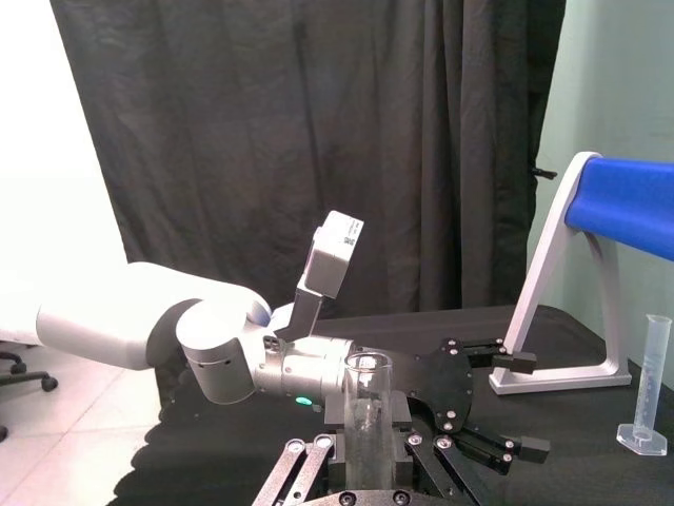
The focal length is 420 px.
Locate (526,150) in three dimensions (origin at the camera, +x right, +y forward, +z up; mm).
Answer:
(365, 814, 216)

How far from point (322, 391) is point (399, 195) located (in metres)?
0.816

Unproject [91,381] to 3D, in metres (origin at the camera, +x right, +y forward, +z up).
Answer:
(-1.159, 1.906, -0.562)

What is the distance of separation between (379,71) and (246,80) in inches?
13.95

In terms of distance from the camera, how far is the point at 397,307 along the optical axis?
117.5 centimetres

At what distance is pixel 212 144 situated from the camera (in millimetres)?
1176

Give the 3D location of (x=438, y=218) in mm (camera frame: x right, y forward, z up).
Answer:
(225, 960, 95)

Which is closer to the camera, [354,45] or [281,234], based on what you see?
[354,45]

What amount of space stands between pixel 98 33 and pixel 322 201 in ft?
2.504

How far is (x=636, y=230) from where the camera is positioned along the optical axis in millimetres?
340

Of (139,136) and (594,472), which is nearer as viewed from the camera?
(594,472)

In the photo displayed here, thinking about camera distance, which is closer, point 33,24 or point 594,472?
point 594,472

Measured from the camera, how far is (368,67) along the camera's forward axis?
1.053m

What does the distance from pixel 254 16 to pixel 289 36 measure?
102 millimetres

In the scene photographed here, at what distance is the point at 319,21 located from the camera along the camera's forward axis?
40.73 inches

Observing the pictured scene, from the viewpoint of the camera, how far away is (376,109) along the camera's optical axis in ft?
3.535

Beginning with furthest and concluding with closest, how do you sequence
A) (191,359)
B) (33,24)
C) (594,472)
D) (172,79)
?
(33,24)
(172,79)
(594,472)
(191,359)

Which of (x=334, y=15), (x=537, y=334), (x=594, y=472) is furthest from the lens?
(x=334, y=15)

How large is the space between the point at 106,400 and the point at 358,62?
1664mm

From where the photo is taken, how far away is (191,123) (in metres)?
1.163

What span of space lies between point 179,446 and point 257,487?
0.378 ft

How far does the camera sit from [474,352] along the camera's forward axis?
1.136 feet

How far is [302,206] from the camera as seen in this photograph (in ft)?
3.916
